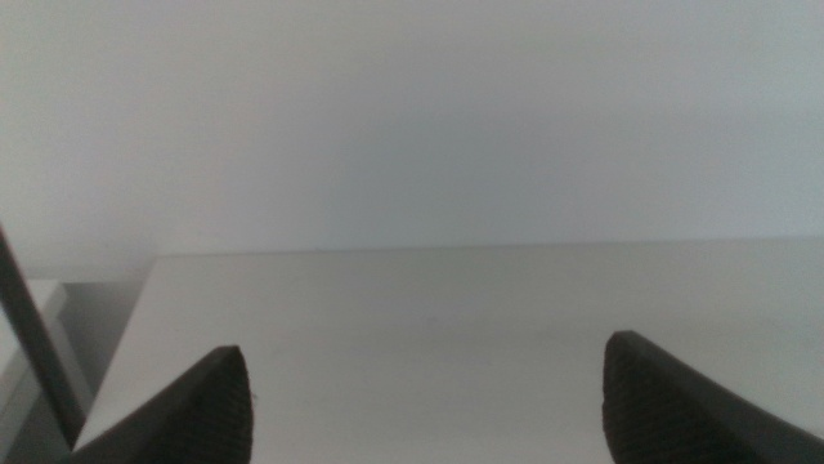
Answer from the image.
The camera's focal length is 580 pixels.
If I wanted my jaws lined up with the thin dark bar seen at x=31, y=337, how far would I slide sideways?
left 11.6 in
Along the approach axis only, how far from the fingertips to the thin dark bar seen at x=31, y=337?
11.4 in
